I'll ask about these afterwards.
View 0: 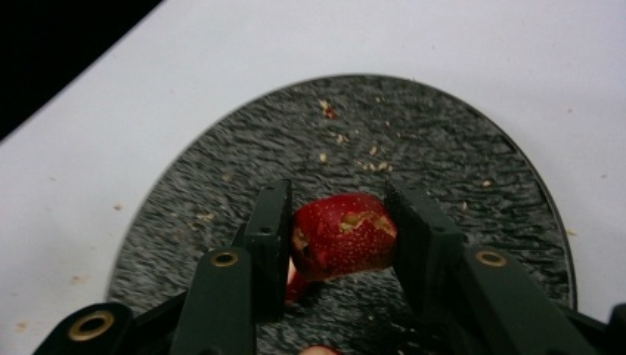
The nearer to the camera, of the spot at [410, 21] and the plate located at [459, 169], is the plate located at [459, 169].
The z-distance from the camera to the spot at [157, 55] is three hundred fifty-three millimetres.
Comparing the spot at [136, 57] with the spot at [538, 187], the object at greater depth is the spot at [136, 57].
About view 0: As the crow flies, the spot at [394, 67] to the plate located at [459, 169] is one hundred one millimetres.
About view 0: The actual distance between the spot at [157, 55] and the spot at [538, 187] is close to three hundred seventy-four millimetres.
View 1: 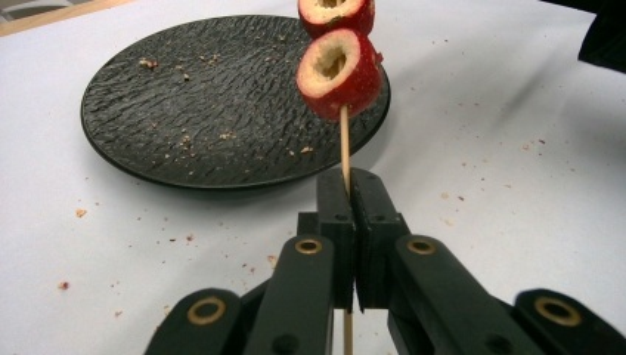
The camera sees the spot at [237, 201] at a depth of one hundred eighty-four millimetres.
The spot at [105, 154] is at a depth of one hundred seventy-four millimetres.
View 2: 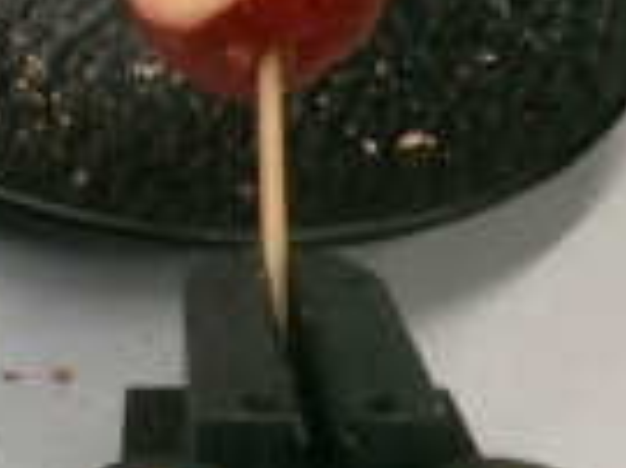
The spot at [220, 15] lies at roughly one hundred six millimetres from the camera.
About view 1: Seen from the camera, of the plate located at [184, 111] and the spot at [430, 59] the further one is the spot at [430, 59].
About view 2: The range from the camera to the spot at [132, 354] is one hundred seventy-five millimetres.
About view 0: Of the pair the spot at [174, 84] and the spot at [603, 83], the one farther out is the spot at [174, 84].
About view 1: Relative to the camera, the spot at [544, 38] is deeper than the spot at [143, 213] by one hundred fifty-five millimetres.
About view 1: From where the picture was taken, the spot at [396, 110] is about two hundred forty-six millimetres away.
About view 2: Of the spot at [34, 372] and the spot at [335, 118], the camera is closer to the spot at [34, 372].
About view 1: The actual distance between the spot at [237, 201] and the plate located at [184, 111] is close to eighty-three millimetres.
